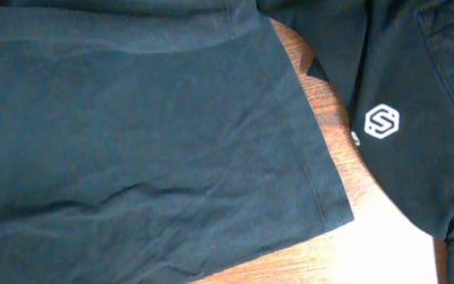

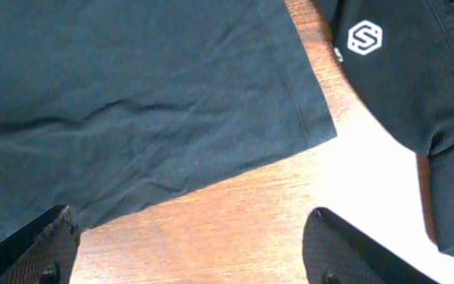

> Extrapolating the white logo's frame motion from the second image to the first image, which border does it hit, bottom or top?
Bottom.
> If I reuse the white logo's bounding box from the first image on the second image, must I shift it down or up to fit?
Up.
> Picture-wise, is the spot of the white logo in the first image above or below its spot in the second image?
Below.
